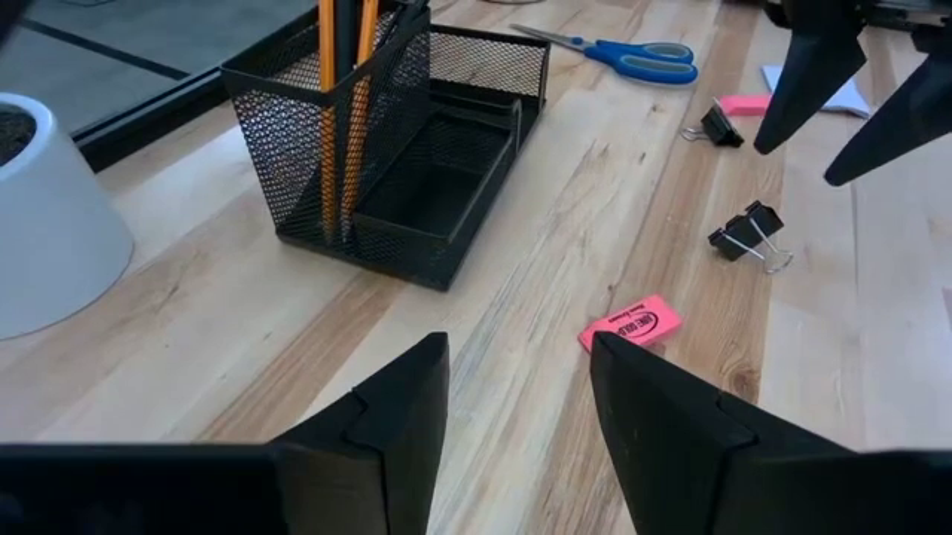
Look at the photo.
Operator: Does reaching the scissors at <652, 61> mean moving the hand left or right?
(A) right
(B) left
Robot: (A) right
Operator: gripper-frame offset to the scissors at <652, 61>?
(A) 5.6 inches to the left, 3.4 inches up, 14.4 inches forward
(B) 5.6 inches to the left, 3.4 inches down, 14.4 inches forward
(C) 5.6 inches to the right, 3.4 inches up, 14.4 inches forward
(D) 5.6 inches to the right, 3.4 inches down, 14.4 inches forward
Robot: (C) 5.6 inches to the right, 3.4 inches up, 14.4 inches forward
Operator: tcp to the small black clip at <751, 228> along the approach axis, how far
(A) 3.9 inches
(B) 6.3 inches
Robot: (B) 6.3 inches
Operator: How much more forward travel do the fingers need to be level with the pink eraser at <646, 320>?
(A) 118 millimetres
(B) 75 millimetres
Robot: (A) 118 millimetres
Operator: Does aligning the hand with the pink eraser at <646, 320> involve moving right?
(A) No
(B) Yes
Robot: (B) Yes
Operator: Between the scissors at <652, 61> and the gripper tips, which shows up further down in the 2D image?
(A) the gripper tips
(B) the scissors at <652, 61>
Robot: (A) the gripper tips
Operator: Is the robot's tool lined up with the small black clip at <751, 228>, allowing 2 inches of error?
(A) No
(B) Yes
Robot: (A) No
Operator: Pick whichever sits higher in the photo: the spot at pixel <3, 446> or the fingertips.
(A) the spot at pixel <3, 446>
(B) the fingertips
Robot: (B) the fingertips
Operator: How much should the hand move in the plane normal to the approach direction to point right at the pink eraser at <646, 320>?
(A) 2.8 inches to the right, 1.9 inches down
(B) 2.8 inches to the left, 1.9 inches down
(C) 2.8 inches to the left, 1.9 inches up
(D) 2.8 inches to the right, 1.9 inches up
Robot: (A) 2.8 inches to the right, 1.9 inches down
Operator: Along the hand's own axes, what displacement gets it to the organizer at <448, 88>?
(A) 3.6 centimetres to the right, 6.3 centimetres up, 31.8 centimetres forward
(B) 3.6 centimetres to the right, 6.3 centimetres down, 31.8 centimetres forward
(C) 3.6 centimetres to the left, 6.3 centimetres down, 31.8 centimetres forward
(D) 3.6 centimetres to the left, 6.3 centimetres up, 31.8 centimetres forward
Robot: (D) 3.6 centimetres to the left, 6.3 centimetres up, 31.8 centimetres forward
